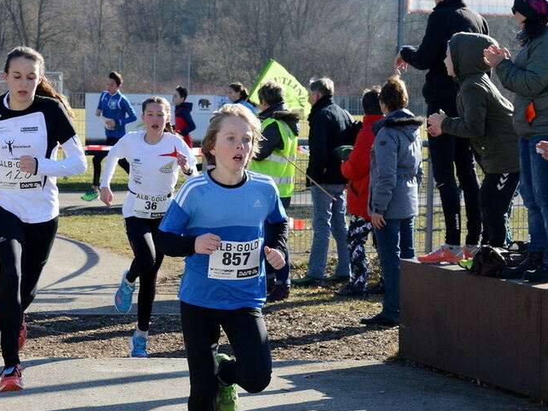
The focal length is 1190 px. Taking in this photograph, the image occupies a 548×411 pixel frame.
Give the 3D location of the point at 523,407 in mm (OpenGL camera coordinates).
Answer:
(1571, -1273, -7442)

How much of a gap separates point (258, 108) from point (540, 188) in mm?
5343

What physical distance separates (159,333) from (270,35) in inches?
2499

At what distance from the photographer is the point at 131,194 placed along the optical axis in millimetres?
9276

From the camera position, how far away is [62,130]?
7.93 meters

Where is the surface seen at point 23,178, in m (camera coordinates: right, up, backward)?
(-1.62, 0.18, -7.75)

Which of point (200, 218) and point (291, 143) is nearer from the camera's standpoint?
point (200, 218)

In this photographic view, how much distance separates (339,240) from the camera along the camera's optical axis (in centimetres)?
1306

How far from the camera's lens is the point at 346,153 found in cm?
1201

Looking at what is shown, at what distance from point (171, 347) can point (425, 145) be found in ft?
13.8

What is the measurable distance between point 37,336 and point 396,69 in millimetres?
3955

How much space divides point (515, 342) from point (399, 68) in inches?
143

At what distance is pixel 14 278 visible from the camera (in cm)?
752

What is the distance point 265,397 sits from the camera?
303 inches

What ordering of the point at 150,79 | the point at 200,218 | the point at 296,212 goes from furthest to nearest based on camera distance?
the point at 150,79
the point at 296,212
the point at 200,218

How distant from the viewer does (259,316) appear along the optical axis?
5906 millimetres

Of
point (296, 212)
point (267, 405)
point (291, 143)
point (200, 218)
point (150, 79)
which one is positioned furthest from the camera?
point (150, 79)

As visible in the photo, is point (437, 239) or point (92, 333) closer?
point (92, 333)

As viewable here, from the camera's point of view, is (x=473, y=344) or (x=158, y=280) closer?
(x=473, y=344)

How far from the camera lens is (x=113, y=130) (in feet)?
70.1

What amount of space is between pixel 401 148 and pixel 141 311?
2784 mm

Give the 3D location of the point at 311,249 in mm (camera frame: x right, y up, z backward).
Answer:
(406, -476, -12728)

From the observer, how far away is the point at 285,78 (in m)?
14.0
